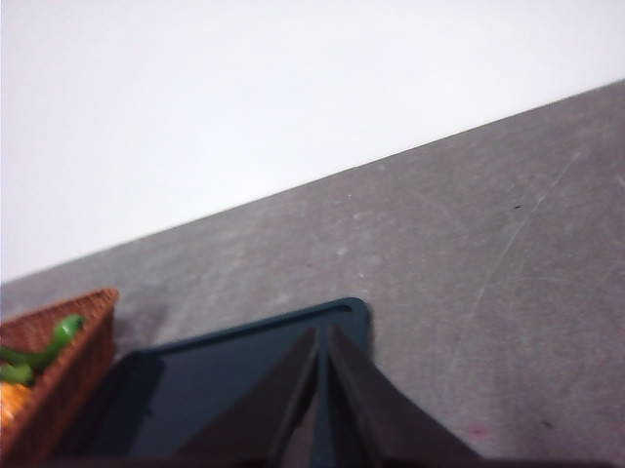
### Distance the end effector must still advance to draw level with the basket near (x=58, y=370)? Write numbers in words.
Twenty centimetres.

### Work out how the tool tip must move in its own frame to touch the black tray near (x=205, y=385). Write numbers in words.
Left ten centimetres, down eighteen centimetres, forward nineteen centimetres.

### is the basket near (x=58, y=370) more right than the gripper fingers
No.

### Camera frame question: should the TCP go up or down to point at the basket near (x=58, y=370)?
Down.

